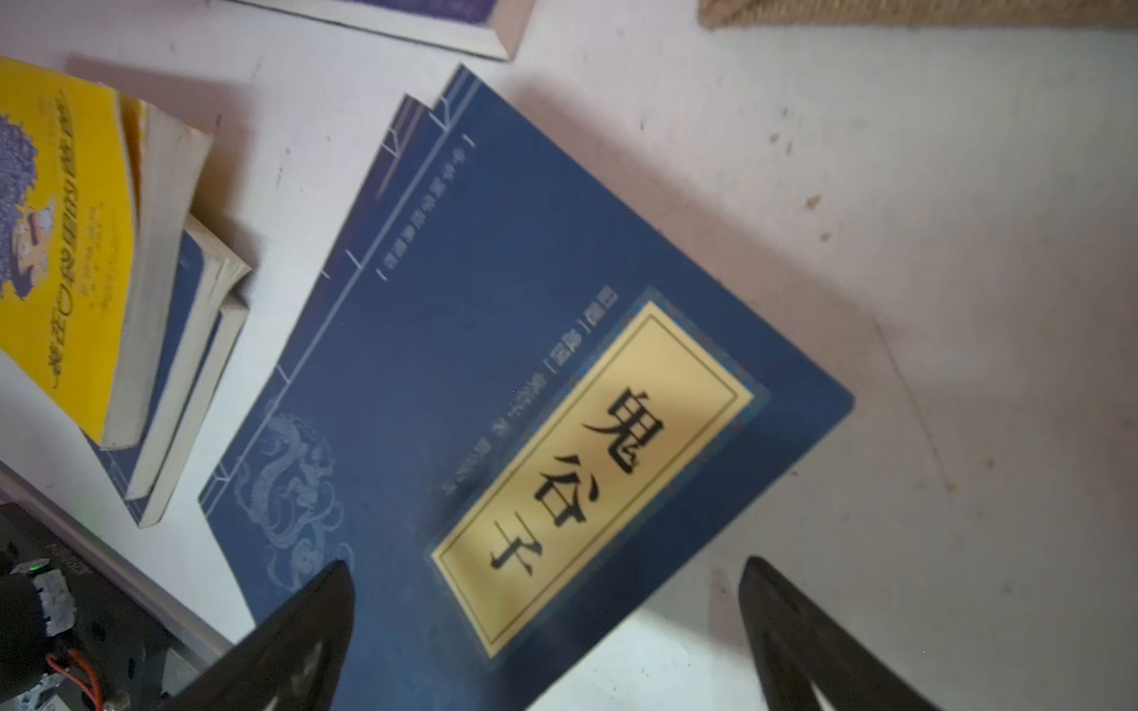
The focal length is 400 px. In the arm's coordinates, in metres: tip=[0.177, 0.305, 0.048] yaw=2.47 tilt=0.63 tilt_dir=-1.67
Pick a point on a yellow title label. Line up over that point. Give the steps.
Yellow title label: at (592, 474)
Spot straight below the gripper: (568, 561)
Gap right in the picture ~ 0.007 m
Gap up in the picture ~ 0.022 m
Picture right, in the arm's axes = (cos(yaw), sin(yaw)) = (cos(2.47), sin(2.47)) = (-0.783, 0.622)
Picture up, in the arm's axes = (-sin(yaw), cos(yaw)) = (-0.622, -0.783)
Move = gap right * picture right + gap up * picture up = 0.007 * (-0.783, 0.622) + 0.022 * (-0.622, -0.783) = (-0.019, -0.013) m
Goal = tip + move = (0.177, 0.305) + (-0.019, -0.013) = (0.158, 0.292) m
Distance to move = sqrt((-0.019)**2 + (-0.013)**2) = 0.023 m
Lined up before moving (within 0.02 m)? 0.023 >= 0.02, so no
